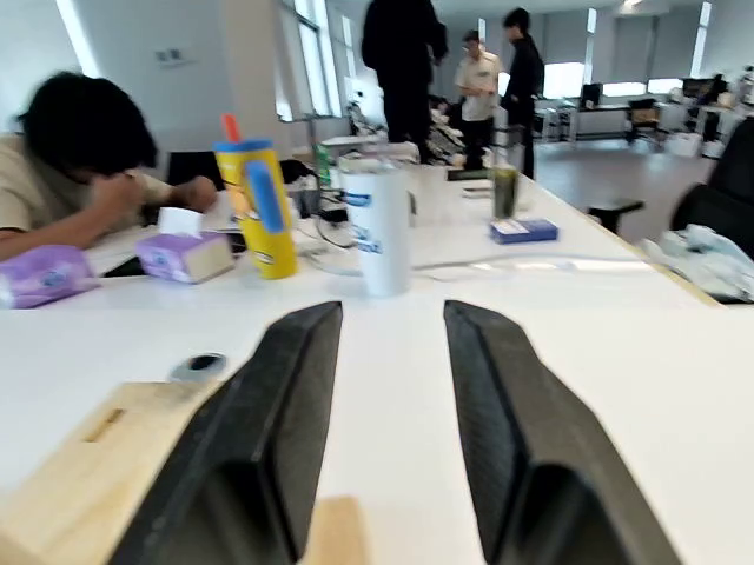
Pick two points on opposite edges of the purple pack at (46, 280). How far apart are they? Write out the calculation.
True size ~ 8.8 cm
Endpoints: (37, 249), (52, 301)
Size in pixels = sqrt((52 - 37)**2 + (301 - 249)**2) = 54 px
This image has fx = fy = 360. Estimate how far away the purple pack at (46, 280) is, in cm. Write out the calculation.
Depth = focal length * true size / size in pixels = 360 * 8.8 / 54 = 58.7 cm
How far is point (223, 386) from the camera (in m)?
0.062
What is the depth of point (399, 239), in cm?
46.8
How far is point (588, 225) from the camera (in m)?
0.720
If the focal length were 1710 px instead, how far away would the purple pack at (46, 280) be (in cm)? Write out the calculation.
Depth = focal length * true size / size in pixels = 1710 * 8.8 / 54 = 278.7 cm
